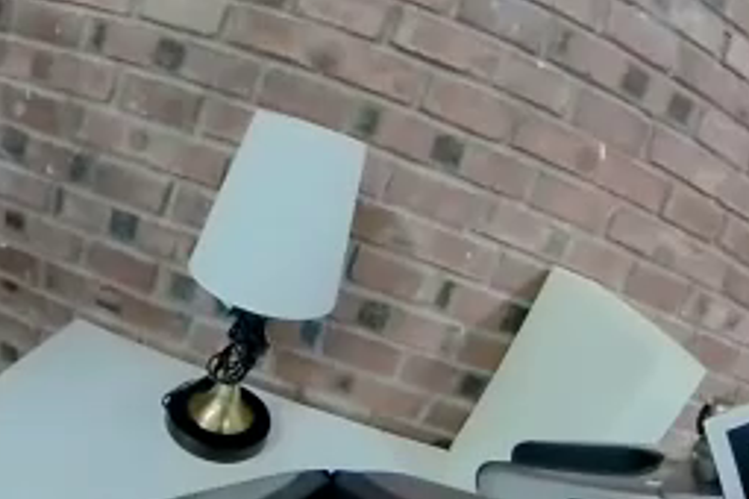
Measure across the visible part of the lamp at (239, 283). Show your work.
Actual span ≈ 13.2 cm
Edges: (192, 264), (320, 315)
Apparent span = √((320 - 192)² + (315 - 264)²) = 138 px
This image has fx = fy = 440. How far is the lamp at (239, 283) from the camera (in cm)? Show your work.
Depth = focal length × actual span / apparent span = 440 × 13.2 / 138 = 42.1 cm
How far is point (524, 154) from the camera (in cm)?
52.9
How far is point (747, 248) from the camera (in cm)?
55.1
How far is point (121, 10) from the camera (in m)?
0.490
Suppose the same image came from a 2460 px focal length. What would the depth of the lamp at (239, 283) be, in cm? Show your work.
Depth = focal length × actual span / apparent span = 2460 × 13.2 / 138 = 235.3 cm
